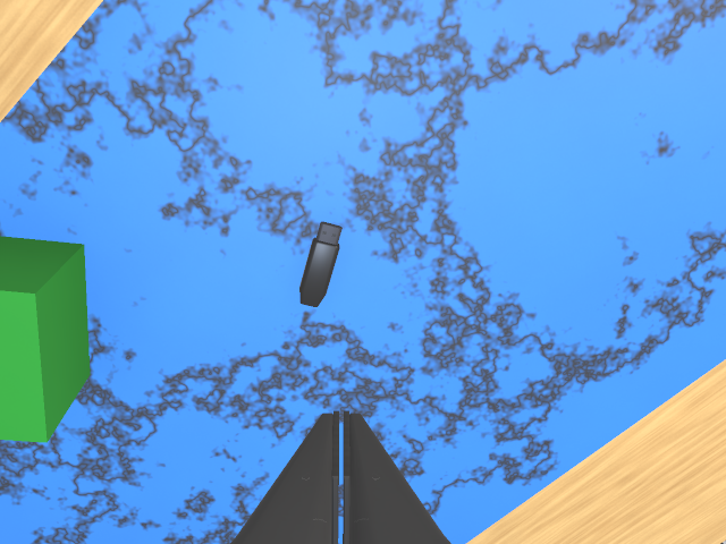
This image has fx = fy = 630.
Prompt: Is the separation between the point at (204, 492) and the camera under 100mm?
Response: No.

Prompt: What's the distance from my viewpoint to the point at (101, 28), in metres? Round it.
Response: Its depth is about 0.20m.

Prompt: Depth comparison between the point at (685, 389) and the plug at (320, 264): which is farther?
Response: It's the point at (685, 389).

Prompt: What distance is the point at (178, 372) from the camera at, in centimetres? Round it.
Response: Somewhere near 25cm.

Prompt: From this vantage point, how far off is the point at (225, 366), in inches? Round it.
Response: That's 10in.

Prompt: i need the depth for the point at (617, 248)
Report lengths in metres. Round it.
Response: That's 0.24m.

